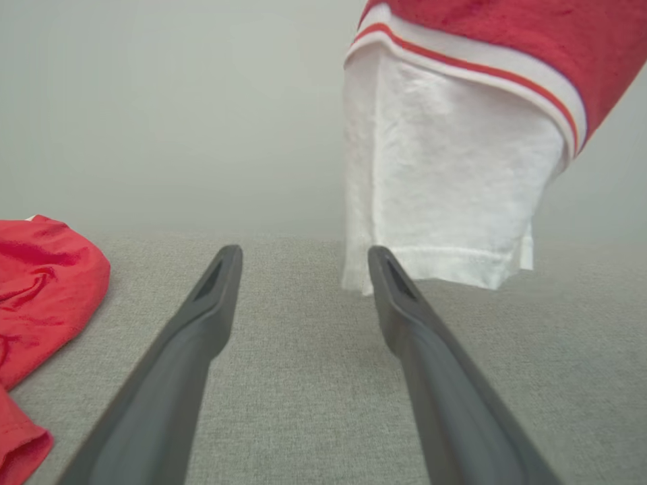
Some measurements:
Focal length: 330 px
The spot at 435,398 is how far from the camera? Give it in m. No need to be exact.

Approx. 0.06m.

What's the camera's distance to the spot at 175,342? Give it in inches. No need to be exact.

Approx. 3in.

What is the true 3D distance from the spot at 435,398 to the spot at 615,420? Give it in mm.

Approx. 262mm.

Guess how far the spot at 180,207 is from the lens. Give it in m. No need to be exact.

Approx. 0.64m.

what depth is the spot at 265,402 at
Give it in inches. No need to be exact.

Approx. 9in.

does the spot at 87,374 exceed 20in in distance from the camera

No.

